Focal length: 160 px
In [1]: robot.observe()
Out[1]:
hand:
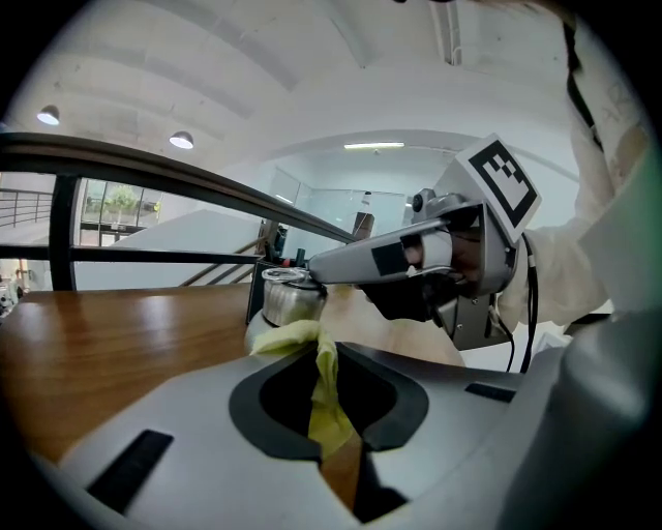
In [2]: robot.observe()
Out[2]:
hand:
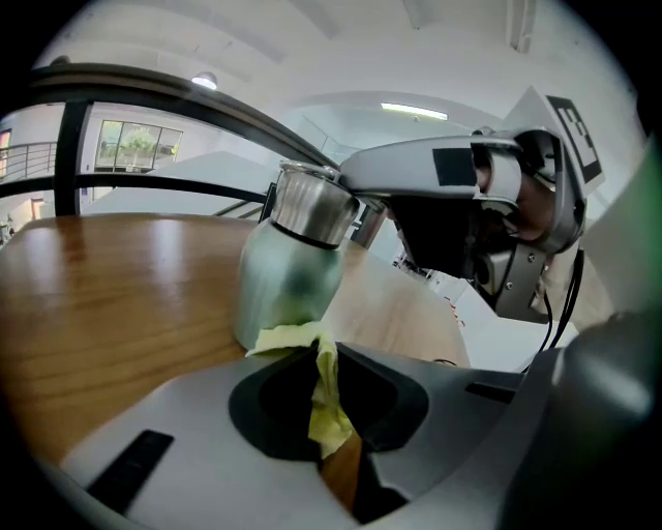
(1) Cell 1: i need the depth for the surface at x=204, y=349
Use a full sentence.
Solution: As far as I can tell, the surface at x=204, y=349 is 0.16 m from the camera.
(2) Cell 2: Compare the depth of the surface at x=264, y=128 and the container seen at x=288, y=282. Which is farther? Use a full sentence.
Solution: Of the surface at x=264, y=128 and the container seen at x=288, y=282, the more distant from the viewpoint is the surface at x=264, y=128.
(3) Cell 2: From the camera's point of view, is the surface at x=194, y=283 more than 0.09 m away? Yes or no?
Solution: yes
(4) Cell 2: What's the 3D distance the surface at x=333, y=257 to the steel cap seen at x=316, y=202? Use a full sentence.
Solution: The surface at x=333, y=257 and the steel cap seen at x=316, y=202 sit about 0.04 m from each other.
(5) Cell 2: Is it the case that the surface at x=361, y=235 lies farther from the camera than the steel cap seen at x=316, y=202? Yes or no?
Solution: yes
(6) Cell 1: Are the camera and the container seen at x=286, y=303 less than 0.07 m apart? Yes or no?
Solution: no
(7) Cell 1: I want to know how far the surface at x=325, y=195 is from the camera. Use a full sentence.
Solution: The surface at x=325, y=195 sits 3.97 m from the camera.
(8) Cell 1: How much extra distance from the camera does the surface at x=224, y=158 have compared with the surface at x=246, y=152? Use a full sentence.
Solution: The depth of the surface at x=224, y=158 exceeds that of the surface at x=246, y=152 by 0.54 m.
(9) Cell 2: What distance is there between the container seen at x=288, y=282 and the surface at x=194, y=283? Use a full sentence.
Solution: The distance of the container seen at x=288, y=282 from the surface at x=194, y=283 is about 0.13 m.
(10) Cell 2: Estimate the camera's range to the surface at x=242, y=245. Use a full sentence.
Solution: The distance between the camera and the surface at x=242, y=245 comes out to 0.26 m.
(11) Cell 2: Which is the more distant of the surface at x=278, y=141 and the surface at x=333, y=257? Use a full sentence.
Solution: Of the surface at x=278, y=141 and the surface at x=333, y=257, the one with the larger depth is the surface at x=278, y=141.
